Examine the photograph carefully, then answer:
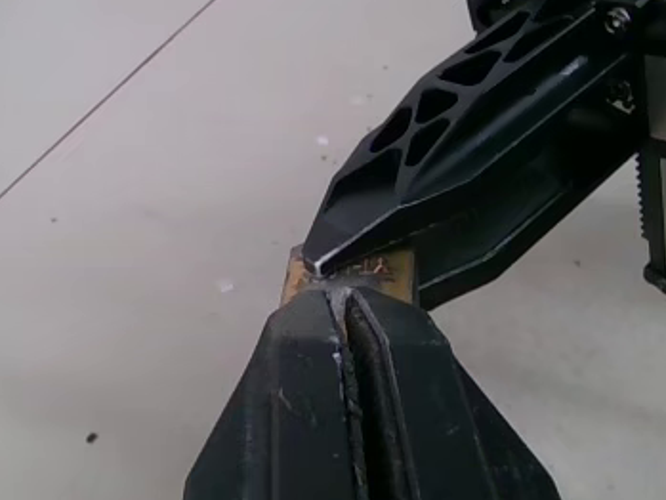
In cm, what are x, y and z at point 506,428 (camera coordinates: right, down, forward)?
(1.5, 1.6, 6.9)

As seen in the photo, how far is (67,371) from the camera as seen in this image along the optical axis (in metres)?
0.21

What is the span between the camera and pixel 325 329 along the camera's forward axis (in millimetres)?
79

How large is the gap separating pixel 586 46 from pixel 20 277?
18.5 centimetres

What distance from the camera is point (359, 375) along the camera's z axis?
76 mm

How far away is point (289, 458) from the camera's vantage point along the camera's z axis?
63mm

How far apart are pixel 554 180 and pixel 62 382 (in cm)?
14.6

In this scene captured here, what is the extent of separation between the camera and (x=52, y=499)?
0.18 m

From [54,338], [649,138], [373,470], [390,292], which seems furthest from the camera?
[54,338]

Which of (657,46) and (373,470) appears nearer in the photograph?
(373,470)

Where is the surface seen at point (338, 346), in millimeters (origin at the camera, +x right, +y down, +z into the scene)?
(0, 10, 77)

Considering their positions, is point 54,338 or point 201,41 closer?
point 54,338

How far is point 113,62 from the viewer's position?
1.099 ft

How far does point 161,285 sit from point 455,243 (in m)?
0.14

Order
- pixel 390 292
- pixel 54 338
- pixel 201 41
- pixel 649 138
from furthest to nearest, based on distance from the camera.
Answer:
1. pixel 201 41
2. pixel 54 338
3. pixel 649 138
4. pixel 390 292

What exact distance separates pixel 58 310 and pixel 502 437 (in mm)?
192

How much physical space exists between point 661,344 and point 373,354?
0.632 ft

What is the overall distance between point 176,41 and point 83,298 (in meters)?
0.16

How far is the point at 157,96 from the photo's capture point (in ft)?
1.04

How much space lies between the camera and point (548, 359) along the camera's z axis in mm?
232

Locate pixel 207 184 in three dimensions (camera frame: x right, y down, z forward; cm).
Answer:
(-4.7, -2.5, 28.0)

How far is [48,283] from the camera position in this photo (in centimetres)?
23.8

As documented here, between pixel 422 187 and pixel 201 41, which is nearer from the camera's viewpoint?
pixel 422 187
